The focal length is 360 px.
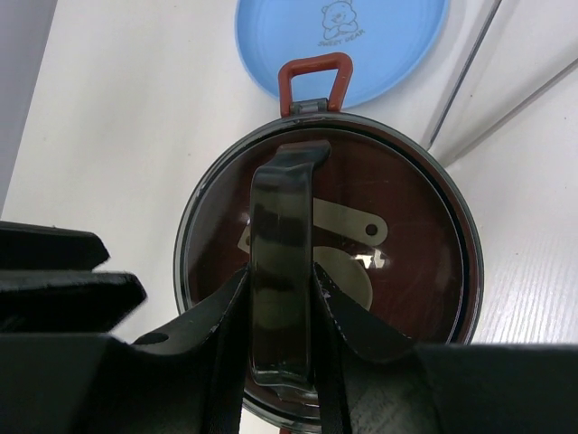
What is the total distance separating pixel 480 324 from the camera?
0.965 ft

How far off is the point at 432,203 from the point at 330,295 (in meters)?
0.074

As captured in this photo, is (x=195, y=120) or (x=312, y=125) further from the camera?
(x=195, y=120)

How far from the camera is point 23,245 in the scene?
0.123 m

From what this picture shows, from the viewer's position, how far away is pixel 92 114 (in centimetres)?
44.0

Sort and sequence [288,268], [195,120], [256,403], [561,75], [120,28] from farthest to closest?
[120,28] → [195,120] → [561,75] → [256,403] → [288,268]

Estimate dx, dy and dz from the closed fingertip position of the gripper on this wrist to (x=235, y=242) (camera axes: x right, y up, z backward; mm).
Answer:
(-24, 8, -35)

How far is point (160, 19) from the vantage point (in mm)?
417

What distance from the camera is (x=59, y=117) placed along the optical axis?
1.500 feet

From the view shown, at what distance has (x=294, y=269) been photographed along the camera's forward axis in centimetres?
12.3

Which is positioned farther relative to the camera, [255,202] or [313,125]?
[313,125]

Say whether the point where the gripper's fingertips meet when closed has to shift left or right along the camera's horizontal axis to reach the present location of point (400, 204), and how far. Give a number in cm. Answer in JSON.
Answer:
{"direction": "right", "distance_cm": 5.4}

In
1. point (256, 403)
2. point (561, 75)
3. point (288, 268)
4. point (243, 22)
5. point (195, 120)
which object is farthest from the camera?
point (195, 120)

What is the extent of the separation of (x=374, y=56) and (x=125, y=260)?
1.136 feet

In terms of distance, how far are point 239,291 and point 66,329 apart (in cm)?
5.2

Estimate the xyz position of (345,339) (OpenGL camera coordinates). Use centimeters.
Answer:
(1.2, -2.5, -7.4)

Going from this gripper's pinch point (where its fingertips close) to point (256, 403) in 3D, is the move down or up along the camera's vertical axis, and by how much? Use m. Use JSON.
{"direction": "down", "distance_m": 0.064}

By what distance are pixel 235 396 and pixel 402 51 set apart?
326 mm

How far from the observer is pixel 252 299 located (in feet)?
0.406

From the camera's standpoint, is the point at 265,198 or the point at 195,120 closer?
the point at 265,198

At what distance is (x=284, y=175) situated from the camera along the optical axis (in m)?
0.129

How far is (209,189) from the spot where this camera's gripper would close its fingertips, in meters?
0.059

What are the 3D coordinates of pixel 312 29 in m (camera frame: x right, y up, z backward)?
(0.023, 0.190, -0.351)

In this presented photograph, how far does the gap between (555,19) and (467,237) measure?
269 mm

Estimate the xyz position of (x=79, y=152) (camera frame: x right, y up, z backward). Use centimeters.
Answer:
(-26.5, 8.6, -44.3)

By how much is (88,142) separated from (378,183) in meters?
0.411

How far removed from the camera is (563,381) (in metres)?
0.032
